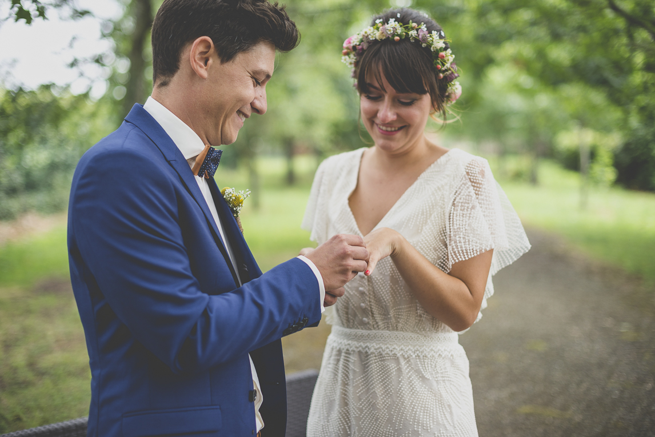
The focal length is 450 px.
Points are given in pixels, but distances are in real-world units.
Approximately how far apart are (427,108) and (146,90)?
4.56 metres

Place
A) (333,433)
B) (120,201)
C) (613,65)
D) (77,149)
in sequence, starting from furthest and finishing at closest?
(77,149) > (613,65) > (333,433) > (120,201)

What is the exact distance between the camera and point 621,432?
3.98 m

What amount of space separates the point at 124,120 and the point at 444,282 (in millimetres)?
1404

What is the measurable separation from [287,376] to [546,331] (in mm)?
4334

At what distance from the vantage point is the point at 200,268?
4.57 feet

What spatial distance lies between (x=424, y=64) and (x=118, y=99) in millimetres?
5585

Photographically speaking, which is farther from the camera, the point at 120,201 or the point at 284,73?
the point at 284,73

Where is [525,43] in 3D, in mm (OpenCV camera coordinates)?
(3399, -3011, 7801)

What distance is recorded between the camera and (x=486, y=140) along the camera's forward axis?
26.8m

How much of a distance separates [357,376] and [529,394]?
3.47 m

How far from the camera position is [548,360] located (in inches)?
218

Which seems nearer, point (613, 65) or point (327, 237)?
point (327, 237)

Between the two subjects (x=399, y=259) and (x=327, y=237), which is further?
(x=327, y=237)

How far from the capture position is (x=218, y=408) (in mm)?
1410

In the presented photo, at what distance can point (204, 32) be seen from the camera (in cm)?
149

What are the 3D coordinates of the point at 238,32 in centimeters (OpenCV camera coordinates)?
(-30, -62, 152)

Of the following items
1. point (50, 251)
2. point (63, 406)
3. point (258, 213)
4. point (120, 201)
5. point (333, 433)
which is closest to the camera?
point (120, 201)

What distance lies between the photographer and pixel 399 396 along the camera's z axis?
2088mm

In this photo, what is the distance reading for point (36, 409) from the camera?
13.1 ft

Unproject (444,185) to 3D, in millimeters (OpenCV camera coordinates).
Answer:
(553, -154, 2150)

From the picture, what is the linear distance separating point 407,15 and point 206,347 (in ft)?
6.11

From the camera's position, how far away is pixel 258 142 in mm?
16500
